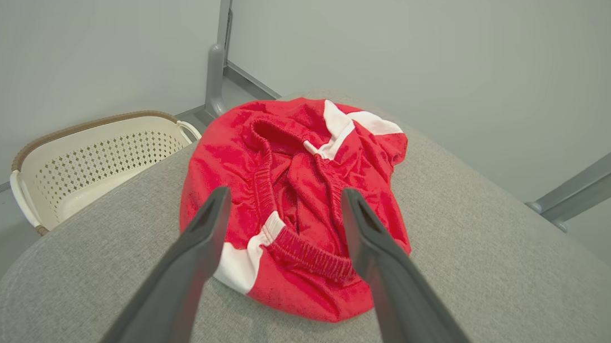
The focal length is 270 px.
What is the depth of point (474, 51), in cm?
55.0
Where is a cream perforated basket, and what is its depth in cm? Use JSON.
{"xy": [82, 159], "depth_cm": 53.2}
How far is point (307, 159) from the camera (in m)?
0.261
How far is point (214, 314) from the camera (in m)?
0.186
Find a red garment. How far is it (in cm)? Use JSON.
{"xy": [287, 266], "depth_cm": 17.8}
